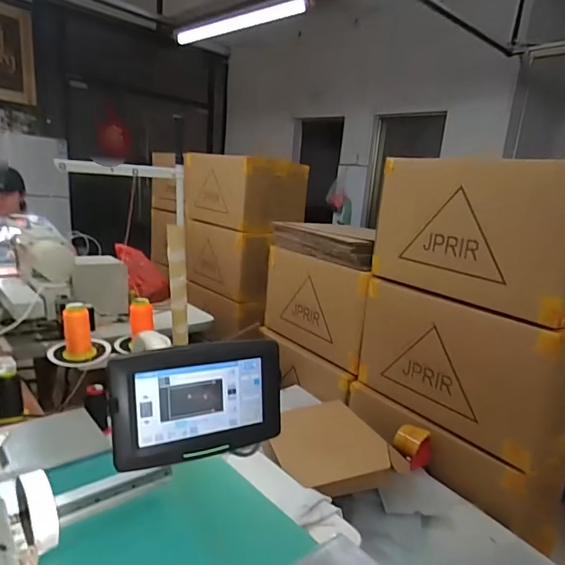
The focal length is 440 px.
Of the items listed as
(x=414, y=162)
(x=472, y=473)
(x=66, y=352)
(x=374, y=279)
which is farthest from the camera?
(x=374, y=279)

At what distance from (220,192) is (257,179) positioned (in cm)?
19.9

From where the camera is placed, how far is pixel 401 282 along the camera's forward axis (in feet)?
4.306

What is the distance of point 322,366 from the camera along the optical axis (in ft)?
5.256

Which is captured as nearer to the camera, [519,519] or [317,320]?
[519,519]

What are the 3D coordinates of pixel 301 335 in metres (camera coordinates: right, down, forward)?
(0.078, 0.212, 1.724)

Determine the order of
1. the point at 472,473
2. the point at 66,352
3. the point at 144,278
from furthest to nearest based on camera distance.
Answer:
1. the point at 144,278
2. the point at 472,473
3. the point at 66,352

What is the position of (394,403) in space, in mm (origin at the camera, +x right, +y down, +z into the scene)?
(338, 363, 1272)

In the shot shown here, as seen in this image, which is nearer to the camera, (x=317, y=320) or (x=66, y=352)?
(x=66, y=352)

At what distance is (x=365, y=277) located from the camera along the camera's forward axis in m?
1.429

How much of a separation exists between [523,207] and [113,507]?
99.1 centimetres

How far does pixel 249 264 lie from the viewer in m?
2.224

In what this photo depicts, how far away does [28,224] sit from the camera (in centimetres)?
188.0

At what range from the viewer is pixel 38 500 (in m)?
0.390

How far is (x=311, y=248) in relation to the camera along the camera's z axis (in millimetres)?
1633

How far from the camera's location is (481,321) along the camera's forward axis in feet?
3.482

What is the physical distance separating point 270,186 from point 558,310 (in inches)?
65.35

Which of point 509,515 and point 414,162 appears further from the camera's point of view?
point 414,162

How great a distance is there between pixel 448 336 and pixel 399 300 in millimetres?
201

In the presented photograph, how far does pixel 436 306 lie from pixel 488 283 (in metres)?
0.161

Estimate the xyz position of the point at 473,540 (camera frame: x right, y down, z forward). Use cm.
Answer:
(43.3, 58.5, 92.2)

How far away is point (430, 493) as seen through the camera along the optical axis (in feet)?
3.264

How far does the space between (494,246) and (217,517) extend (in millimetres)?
848
